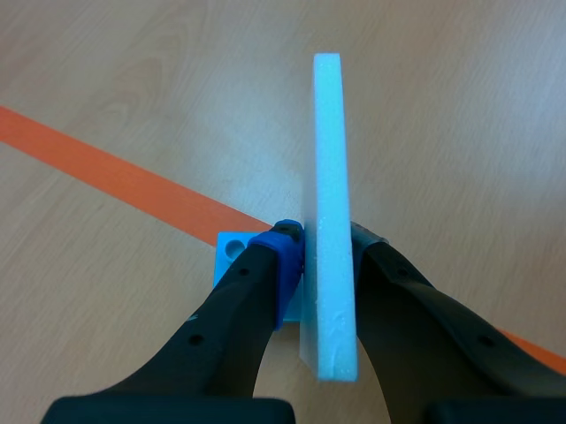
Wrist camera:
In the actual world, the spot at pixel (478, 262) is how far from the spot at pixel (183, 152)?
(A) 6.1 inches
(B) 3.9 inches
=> (A)
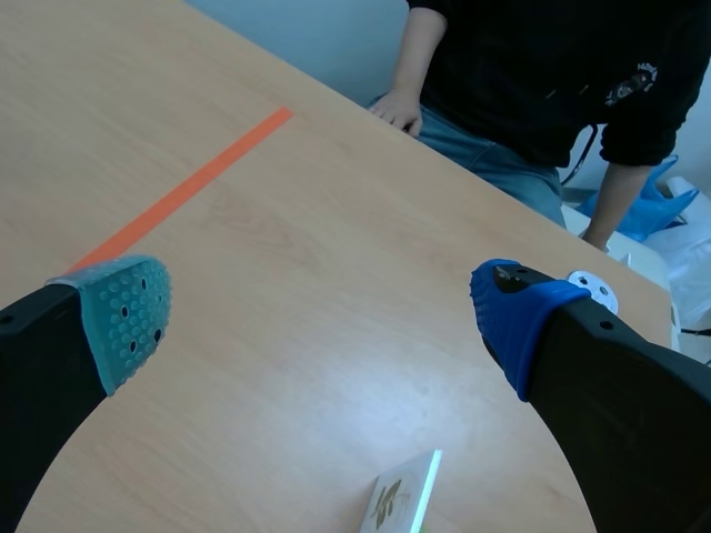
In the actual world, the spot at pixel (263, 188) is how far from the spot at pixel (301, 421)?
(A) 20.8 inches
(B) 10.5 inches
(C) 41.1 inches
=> (B)
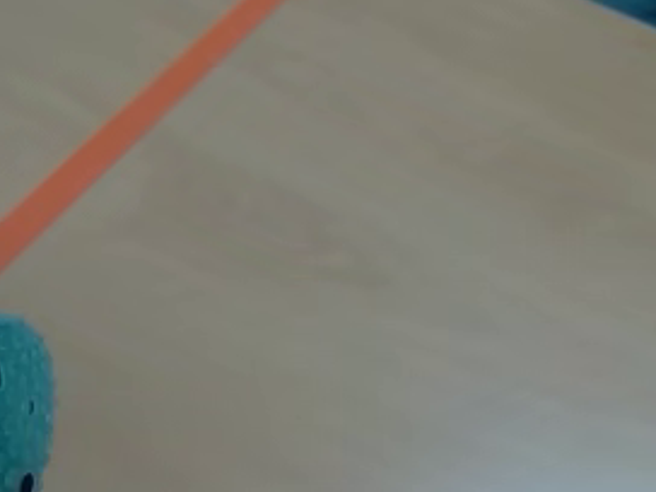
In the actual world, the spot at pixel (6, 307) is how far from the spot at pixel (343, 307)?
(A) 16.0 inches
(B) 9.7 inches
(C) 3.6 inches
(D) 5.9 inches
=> (D)
